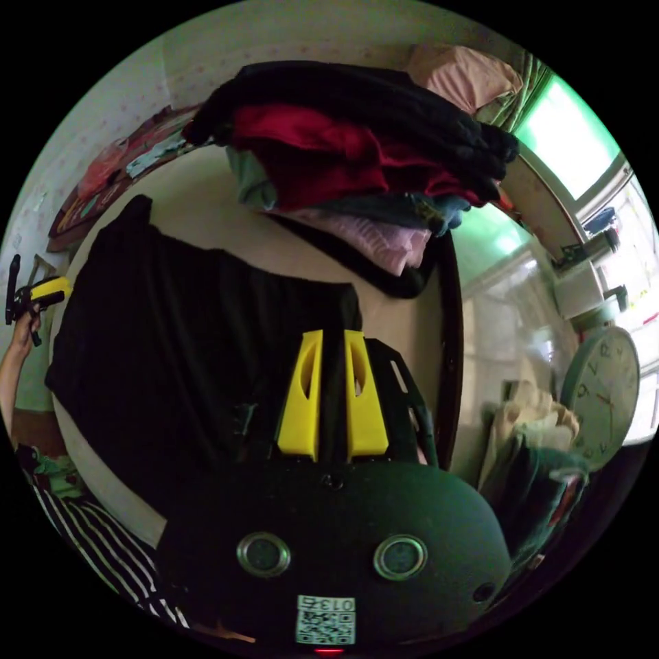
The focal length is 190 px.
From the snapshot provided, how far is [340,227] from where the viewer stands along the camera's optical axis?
25.7 cm

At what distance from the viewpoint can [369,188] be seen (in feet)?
0.486

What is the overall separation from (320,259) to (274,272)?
2.81 inches

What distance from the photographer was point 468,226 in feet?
1.017

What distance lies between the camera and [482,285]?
275mm

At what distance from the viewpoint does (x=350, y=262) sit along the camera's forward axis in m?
0.275

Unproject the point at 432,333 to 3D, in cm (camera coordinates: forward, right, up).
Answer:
(27.3, 15.5, 0.2)

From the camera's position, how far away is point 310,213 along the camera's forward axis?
255 millimetres

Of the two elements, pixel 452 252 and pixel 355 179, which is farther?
pixel 452 252

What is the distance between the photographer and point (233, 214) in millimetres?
280

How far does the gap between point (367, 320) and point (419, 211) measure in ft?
0.521

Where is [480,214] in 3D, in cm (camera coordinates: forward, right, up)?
(32.9, 36.3, 29.4)

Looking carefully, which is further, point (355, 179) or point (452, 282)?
point (452, 282)

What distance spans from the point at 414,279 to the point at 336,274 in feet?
0.381

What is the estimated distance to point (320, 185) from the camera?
5.59 inches

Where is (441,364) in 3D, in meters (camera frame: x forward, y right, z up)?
(0.262, 0.167, -0.043)

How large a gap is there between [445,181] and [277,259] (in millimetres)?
243

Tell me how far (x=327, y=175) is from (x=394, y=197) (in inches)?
3.87

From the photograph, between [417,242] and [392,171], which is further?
[417,242]

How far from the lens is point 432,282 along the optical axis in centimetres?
29.2

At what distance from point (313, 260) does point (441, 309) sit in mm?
217
